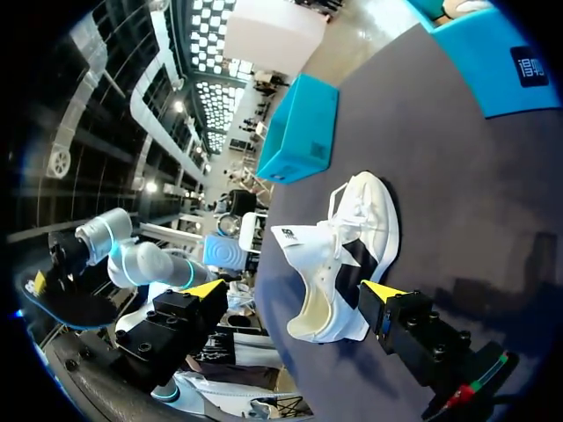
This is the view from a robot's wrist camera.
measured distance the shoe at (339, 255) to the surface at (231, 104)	733.9 cm
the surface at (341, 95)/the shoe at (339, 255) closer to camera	the shoe at (339, 255)
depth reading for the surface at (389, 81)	28.6 cm
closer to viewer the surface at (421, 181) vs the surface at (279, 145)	the surface at (421, 181)
